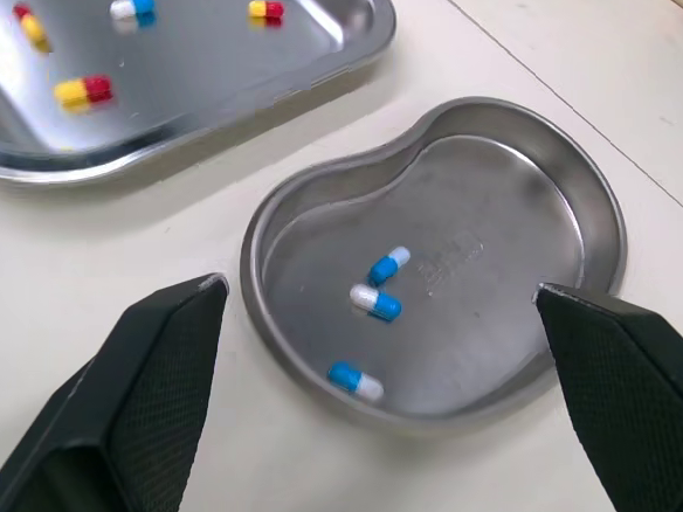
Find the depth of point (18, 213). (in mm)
170 mm, roughly.
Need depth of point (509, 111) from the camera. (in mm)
Close to 225 mm.
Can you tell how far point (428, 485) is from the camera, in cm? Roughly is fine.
15 cm or so.
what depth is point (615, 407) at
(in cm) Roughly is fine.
7 cm, roughly.
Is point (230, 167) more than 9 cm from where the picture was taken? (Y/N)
Y.
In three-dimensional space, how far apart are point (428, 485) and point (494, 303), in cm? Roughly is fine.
About 8 cm apart.
